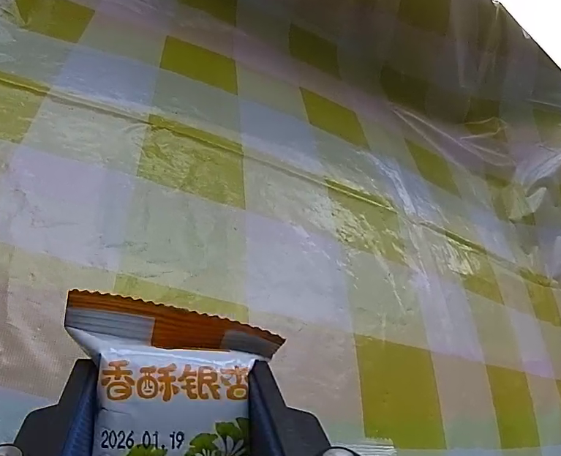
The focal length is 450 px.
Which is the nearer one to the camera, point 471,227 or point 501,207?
point 471,227

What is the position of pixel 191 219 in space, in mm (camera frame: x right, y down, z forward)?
(-40, -4, 202)

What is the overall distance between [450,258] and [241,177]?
0.547 ft

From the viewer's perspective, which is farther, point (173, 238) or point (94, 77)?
point (94, 77)

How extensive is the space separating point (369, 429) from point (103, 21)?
0.989 ft

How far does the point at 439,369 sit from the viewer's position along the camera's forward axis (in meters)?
0.229

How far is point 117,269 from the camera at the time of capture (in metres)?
0.165

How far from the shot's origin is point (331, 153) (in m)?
0.310

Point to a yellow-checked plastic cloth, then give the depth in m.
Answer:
[104, 161], 0.198 m

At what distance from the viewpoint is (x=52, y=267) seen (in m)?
0.150

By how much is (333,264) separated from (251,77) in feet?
0.547

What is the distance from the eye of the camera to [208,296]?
18.0 centimetres

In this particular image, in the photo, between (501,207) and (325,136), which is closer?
(325,136)

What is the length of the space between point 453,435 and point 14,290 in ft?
0.705

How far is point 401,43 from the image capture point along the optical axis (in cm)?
43.9

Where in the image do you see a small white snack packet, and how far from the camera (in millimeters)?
[170, 432], 94 millimeters

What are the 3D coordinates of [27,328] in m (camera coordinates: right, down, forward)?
(-0.083, 0.034, 0.131)

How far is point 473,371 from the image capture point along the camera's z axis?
24.6cm

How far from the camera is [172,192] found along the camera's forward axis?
0.207 m
